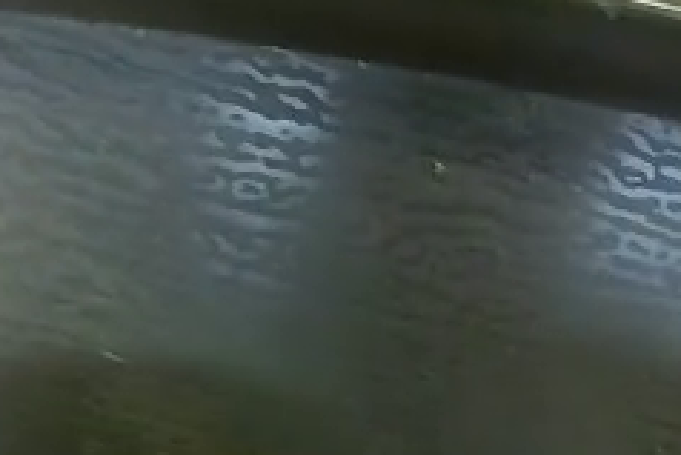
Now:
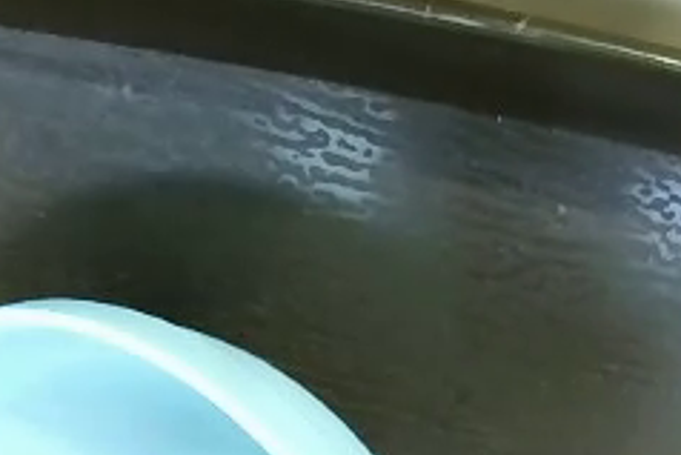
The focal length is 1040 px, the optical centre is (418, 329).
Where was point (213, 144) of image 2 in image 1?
[40, 111]
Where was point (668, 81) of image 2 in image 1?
[553, 8]
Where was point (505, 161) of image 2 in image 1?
[372, 114]
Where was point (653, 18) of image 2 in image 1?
out of view
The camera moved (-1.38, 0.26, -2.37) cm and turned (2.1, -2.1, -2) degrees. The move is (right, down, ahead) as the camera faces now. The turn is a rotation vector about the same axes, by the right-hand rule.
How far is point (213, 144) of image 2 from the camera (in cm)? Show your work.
Match in image 1: (40, 111)
Lens distortion: too large to triangulate
Estimated depth ≈ 16.4 cm
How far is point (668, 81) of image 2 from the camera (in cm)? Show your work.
Match in image 1: (553, 8)
Lens distortion: too large to triangulate
Estimated depth ≈ 13.4 cm
